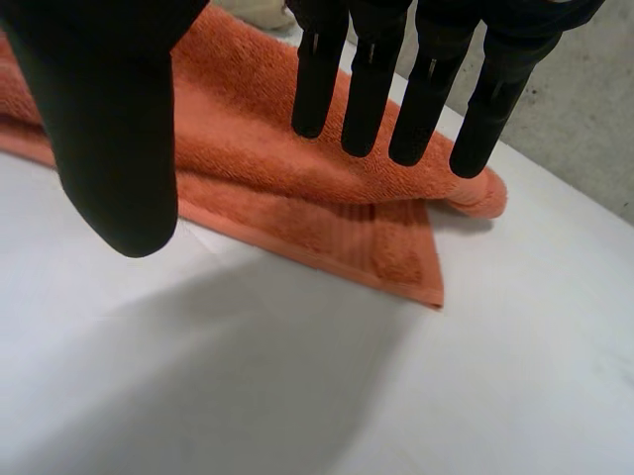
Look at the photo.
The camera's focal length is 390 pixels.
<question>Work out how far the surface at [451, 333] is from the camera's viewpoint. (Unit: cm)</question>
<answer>20 cm</answer>
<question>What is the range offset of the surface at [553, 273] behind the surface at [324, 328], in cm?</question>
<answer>13 cm</answer>
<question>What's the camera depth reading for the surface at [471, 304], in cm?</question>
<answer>22 cm</answer>
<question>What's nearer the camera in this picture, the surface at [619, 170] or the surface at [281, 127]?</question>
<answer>the surface at [281, 127]</answer>
